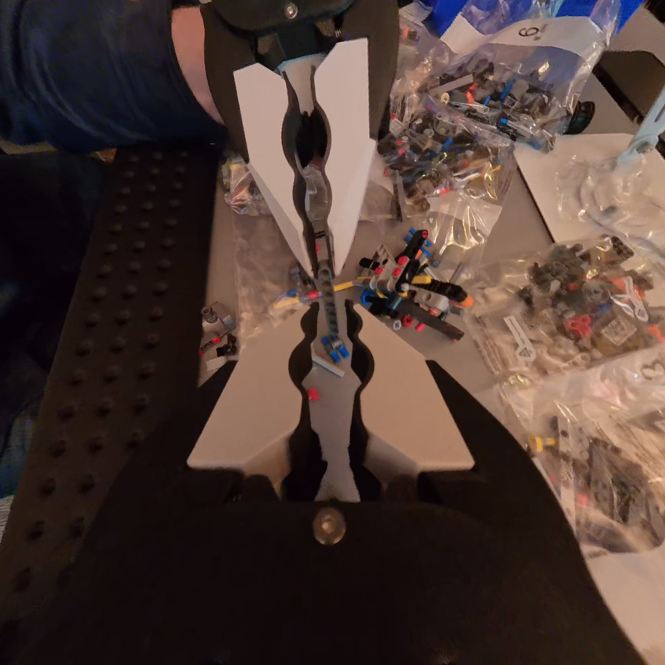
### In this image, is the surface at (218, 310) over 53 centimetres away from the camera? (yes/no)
no

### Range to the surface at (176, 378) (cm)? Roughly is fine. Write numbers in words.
nineteen centimetres

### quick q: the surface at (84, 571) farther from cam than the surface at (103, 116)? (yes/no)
no

